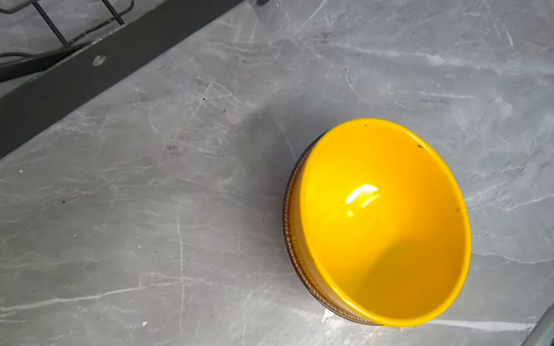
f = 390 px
Q1. Tell me the distance from the viewpoint to the spot at pixel column 11, row 282. Report lengths in mm. No need to be exact.
A1. 231 mm

Q2. I want to know how far the spot at pixel column 373, row 20 is from the camera. Report lengths in mm. No need to be exact.
A2. 337 mm

Q3. What's the z-distance of the spot at pixel column 373, row 164 from the camera (mm)? No need to be exact.
A3. 255 mm

Q4. From this vantage point, how far off is the spot at pixel column 188, row 196 (mm)? No need to be exact.
A4. 269 mm

Q5. Tell me how far it is between the spot at pixel column 373, row 20 and the spot at pixel column 11, row 282. Report lengths in mm. No need to be exact.
A5. 321 mm

Q6. Need depth of the spot at pixel column 511, row 282 from the camera. Report lengths in mm. No need to be exact.
A6. 314 mm

Q7. How far is it from the spot at pixel column 360, row 234 over to the spot at pixel column 511, row 282 (mm)? No need to be exact.
A7. 142 mm

Q8. the spot at pixel column 370, row 265 further than 650 mm from cam
A8. no

